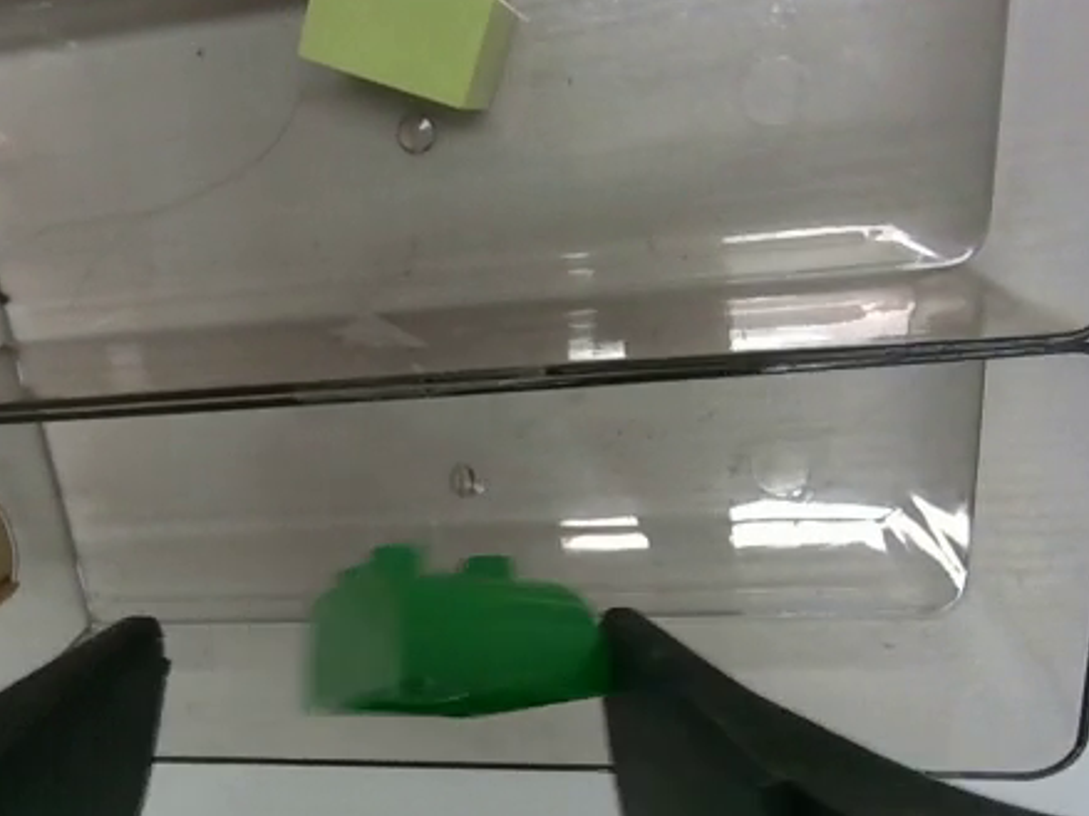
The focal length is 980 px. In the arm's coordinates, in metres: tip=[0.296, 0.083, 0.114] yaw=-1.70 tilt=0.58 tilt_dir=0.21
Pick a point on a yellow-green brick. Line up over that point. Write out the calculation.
Yellow-green brick: pixel (427, 33)
Spot straight below the gripper: (379, 632)
Offset right in the picture ≈ -0.001 m
Offset up in the picture ≈ 0.089 m
Picture right, in the arm's axes = (cos(yaw), sin(yaw)) = (cos(-1.70), sin(-1.70)) = (-0.129, -0.992)
Picture up, in the arm's axes = (-sin(yaw), cos(yaw)) = (0.992, -0.129)
Move = offset right × picture right + offset up × picture up = -0.001 × (-0.129, -0.992) + 0.089 × (0.992, -0.129) = (0.088, -0.010) m
New position = tip + move = (0.296, 0.083) + (0.088, -0.010) = (0.384, 0.073) m
Length of the move = √(0.088² + (-0.010)²) = 0.089 m
Lined up before the move (within 0.02 m)? 0.089 ≥ 0.02, so no
